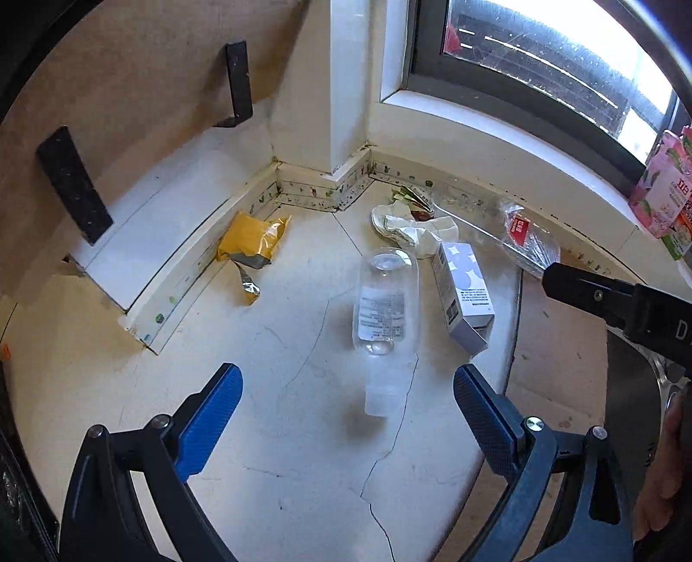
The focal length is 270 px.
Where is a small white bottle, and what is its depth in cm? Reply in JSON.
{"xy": [385, 309], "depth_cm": 25.1}
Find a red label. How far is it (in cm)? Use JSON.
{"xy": [520, 225], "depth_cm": 28.0}
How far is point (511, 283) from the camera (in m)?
0.27
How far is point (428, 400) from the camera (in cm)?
20.4
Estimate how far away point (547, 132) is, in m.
0.28
